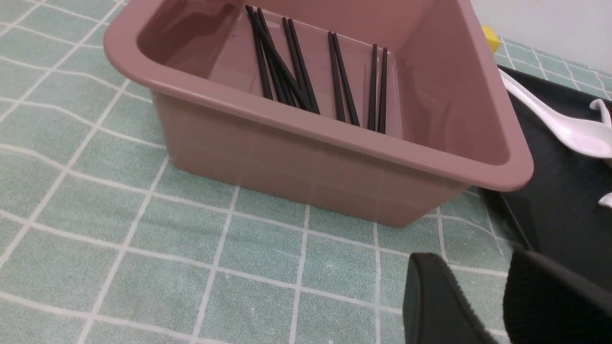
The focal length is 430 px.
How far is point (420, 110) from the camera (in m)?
0.364
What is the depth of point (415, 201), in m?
0.254
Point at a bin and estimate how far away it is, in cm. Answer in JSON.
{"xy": [306, 128], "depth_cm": 20.0}
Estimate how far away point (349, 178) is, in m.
0.245
